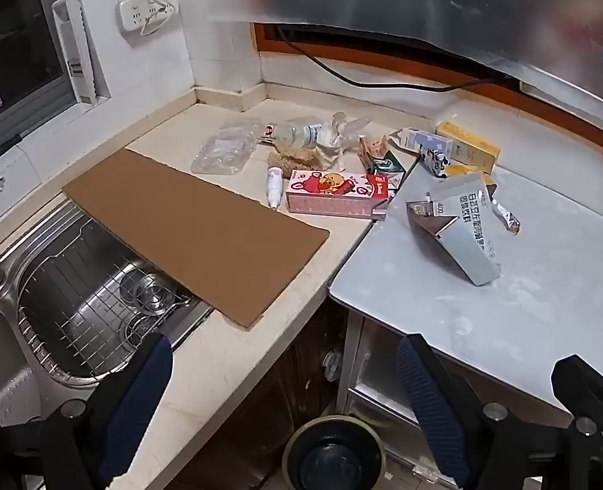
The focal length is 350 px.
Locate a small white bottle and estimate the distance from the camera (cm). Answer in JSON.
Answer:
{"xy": [275, 186], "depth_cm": 49.7}

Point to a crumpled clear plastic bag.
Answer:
[224,146]

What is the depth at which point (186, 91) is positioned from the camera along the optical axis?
760 millimetres

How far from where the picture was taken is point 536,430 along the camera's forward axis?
0.210 ft

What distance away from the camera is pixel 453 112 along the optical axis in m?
0.55

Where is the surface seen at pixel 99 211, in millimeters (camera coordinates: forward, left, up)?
(509, 333, 57)

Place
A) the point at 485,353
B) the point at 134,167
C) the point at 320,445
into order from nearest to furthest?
the point at 485,353 → the point at 134,167 → the point at 320,445

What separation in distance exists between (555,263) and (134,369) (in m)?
0.51

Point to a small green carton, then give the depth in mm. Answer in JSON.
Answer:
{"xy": [387, 163], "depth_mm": 503}

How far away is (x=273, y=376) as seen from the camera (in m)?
0.46

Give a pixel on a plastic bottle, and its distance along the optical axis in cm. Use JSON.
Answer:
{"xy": [295, 134], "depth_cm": 53.1}

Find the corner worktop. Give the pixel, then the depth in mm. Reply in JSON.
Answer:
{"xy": [224, 374], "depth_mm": 327}

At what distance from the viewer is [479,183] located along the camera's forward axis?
0.43 meters

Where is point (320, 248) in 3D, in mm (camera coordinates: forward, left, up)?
(436, -23, -5)

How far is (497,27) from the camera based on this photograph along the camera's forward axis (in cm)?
37.0

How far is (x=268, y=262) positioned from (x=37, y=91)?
642 millimetres

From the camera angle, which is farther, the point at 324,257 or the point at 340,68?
the point at 340,68

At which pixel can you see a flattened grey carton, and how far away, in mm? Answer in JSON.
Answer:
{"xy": [458, 232], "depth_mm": 356}

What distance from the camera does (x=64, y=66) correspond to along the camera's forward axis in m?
0.56

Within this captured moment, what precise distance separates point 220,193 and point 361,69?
13.98 inches

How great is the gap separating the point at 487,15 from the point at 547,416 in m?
0.52

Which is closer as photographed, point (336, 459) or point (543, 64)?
point (543, 64)

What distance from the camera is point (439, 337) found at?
13.60 inches
